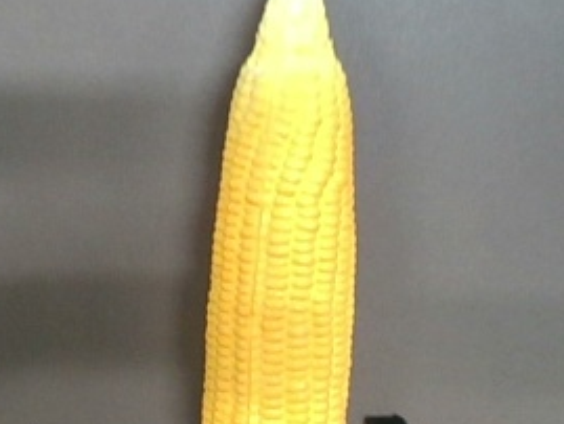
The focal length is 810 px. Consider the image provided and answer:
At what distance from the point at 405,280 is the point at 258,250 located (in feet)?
0.239

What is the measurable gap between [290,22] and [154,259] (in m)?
0.097

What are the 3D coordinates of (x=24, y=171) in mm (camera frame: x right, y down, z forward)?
(-89, -14, 272)

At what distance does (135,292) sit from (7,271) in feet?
0.150

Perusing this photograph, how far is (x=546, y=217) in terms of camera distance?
0.967ft

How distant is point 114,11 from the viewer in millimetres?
263

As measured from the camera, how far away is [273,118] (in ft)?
0.774

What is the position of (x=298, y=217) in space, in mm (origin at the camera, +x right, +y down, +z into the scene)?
(4, 1, 240)

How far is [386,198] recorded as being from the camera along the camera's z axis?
28.7 centimetres

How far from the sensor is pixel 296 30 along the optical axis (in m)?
0.242

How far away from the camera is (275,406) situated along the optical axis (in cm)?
25.4

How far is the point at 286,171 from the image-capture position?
23.7 cm

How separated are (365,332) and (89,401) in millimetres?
102

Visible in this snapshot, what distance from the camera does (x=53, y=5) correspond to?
260mm

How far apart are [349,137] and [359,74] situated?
0.124ft

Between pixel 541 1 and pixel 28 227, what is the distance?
0.191 meters

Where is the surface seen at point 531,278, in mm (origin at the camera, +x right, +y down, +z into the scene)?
(86, 22, 299)

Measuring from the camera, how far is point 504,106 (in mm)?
284

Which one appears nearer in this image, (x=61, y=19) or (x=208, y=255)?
(x=61, y=19)
